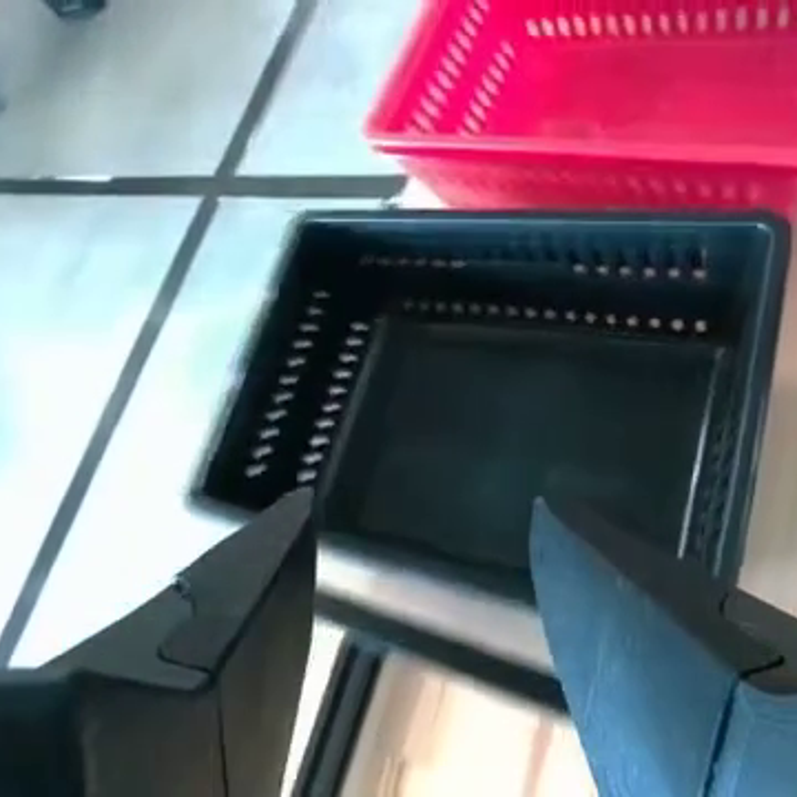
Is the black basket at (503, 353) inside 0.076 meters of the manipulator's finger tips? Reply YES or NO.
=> NO.
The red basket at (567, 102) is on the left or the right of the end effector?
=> Right.
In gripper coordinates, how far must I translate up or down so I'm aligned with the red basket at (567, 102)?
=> 0.073 meters up.
